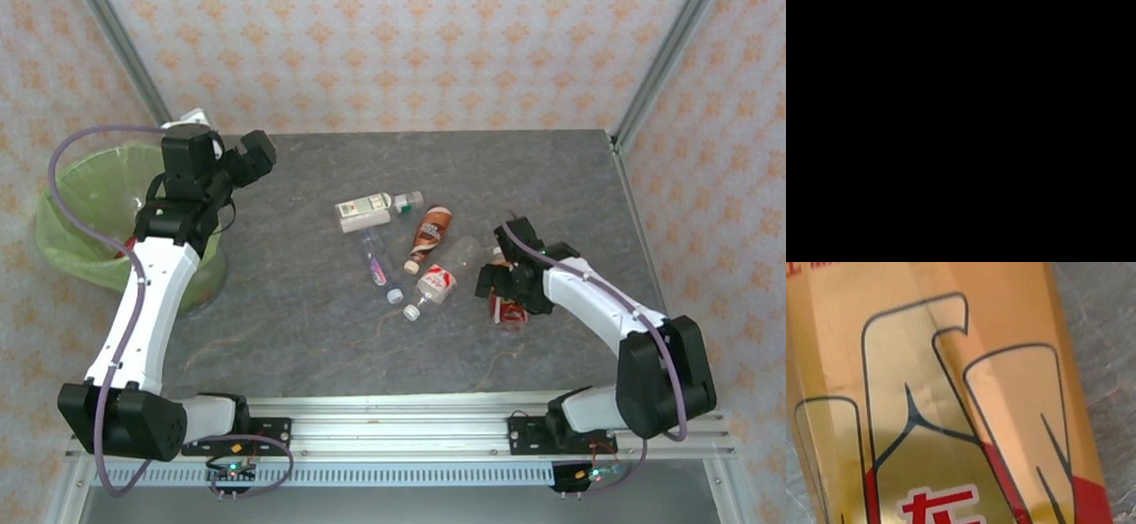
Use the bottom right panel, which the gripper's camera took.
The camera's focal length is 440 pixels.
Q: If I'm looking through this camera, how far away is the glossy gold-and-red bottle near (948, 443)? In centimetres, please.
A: 7.6 cm
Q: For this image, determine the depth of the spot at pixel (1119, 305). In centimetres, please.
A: 13.2 cm
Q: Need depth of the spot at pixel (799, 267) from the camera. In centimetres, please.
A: 7.7 cm
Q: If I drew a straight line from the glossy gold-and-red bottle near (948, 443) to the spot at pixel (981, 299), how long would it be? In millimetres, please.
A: 25 mm
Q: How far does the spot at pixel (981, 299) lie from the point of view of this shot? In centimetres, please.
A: 7.7 cm
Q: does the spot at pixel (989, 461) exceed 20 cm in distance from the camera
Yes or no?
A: No
